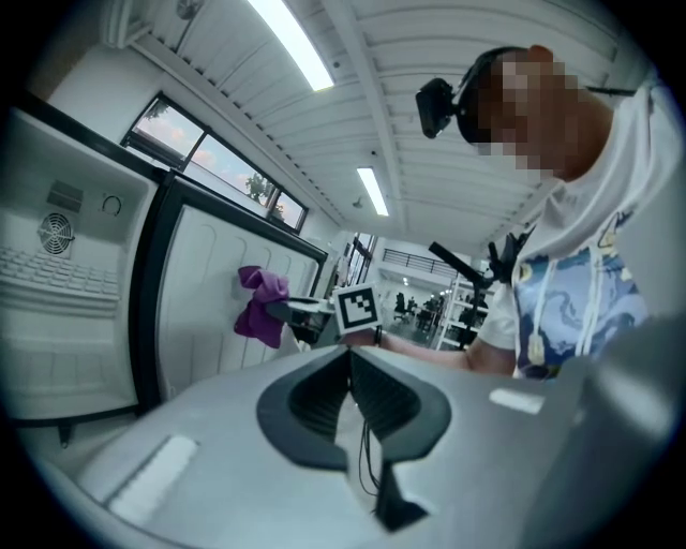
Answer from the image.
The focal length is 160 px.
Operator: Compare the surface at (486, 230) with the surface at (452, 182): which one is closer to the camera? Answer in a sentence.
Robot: Looking at the surface at (486, 230) and the surface at (452, 182), the camera sits closer to the surface at (452, 182).
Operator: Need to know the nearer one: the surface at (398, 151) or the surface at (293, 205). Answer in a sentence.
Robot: Of the surface at (293, 205) and the surface at (398, 151), the one nearer the lens is the surface at (398, 151).
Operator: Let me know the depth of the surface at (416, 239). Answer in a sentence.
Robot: The estimated depth of the surface at (416, 239) from the camera is 3.50 m.
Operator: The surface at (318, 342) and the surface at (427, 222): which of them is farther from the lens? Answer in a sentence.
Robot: Out of the surface at (318, 342) and the surface at (427, 222), the one further from the camera is the surface at (427, 222).
